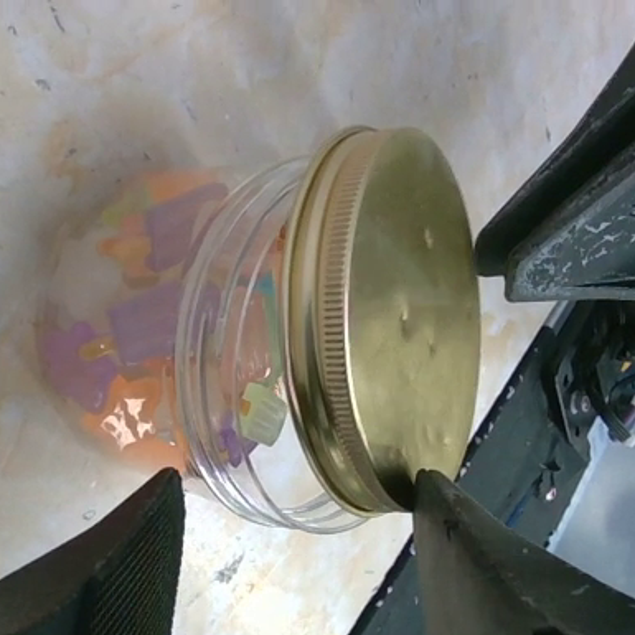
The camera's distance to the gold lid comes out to 13.5 cm.
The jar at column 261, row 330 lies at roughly 12.9 cm from the camera.
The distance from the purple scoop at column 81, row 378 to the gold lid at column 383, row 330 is 8.1 cm.
